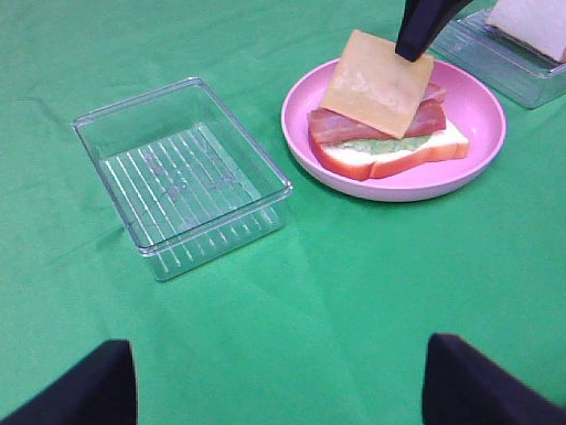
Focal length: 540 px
3D dist the round pink plate at column 471, row 106 to the bread slice at column 447, row 145:
74 millimetres
width of the thin yellow cheese square at column 375, row 89 in scene:
86 millimetres
line length the sandwich at column 378, row 124 to the thin yellow cheese square at column 375, row 89:
33 millimetres
